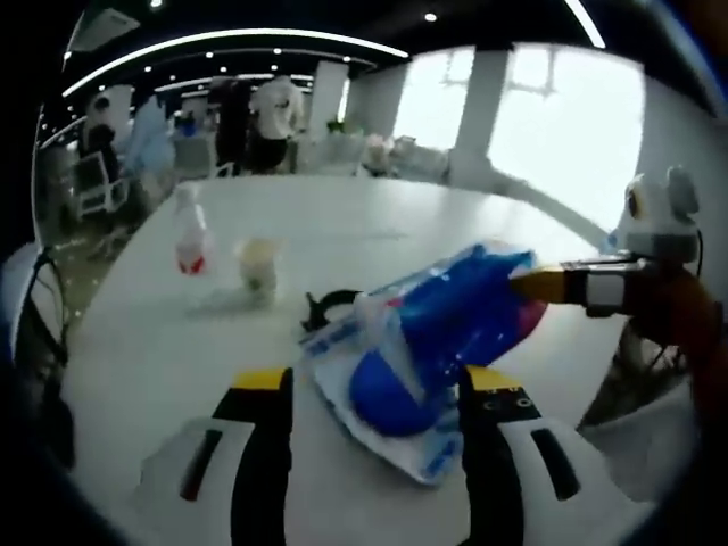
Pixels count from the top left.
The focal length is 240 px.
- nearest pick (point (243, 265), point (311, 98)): Point (243, 265)
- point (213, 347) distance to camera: 23.9 centimetres
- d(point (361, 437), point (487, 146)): 304.2 centimetres
